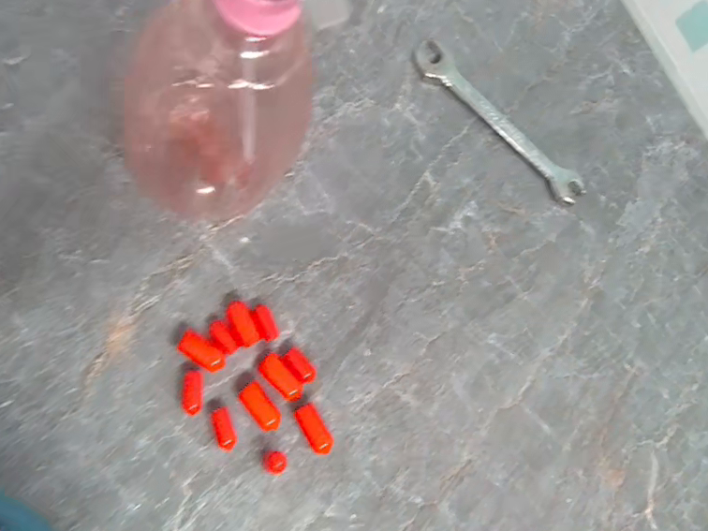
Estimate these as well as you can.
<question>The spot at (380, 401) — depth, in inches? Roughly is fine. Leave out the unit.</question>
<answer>13</answer>
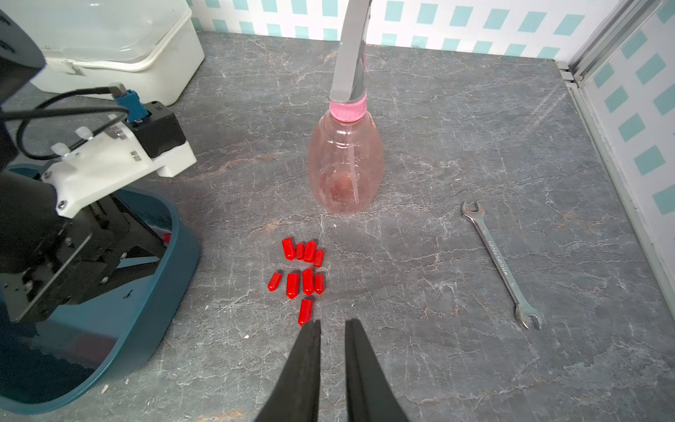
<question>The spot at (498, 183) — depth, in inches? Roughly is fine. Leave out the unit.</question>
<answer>12</answer>
